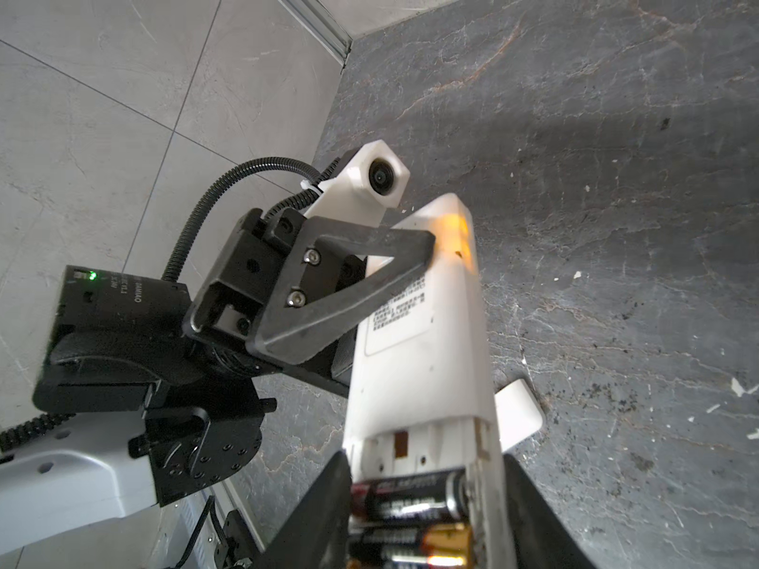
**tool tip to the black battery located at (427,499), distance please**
Approximately 1.5 centimetres.

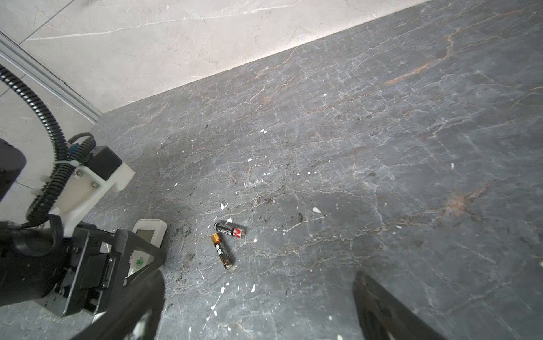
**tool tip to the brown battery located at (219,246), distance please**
Approximately 14.2 centimetres.

